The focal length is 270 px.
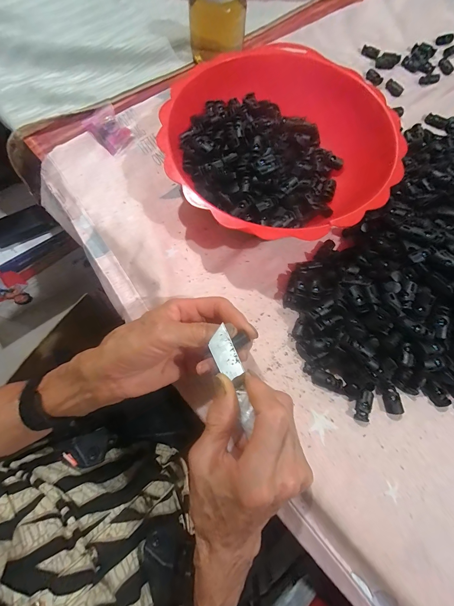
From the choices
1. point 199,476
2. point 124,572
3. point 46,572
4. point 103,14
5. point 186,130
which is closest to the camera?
point 199,476

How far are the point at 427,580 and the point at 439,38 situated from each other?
2.320 ft

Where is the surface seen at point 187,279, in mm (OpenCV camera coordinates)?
(-43, -25, 297)

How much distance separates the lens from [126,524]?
26.2 cm

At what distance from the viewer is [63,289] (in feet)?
2.569

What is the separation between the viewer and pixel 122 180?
338 mm

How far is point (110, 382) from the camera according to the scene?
21.7 cm

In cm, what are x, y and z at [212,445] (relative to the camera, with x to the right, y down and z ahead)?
(-1.0, 9.9, 19.0)

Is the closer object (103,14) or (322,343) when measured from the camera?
(322,343)

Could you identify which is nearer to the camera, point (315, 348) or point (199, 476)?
point (199, 476)

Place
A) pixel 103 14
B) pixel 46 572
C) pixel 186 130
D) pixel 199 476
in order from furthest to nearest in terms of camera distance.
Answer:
pixel 103 14
pixel 186 130
pixel 46 572
pixel 199 476

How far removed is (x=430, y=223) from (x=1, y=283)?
2.793ft

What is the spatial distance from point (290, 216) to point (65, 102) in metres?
0.348

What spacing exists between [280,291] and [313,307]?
0.150 feet

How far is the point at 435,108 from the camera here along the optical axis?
0.392 metres

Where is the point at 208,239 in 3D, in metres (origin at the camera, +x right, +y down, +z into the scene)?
(-0.022, -0.073, 0.316)

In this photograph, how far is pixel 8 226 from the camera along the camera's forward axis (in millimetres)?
659

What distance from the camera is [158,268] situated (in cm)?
29.3

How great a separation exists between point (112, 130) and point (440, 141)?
0.413 meters

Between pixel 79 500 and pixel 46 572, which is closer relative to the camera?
pixel 46 572

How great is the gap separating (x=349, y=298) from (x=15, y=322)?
2.917 feet

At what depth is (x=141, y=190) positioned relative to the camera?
33.1cm

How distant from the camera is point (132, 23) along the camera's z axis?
0.415 metres
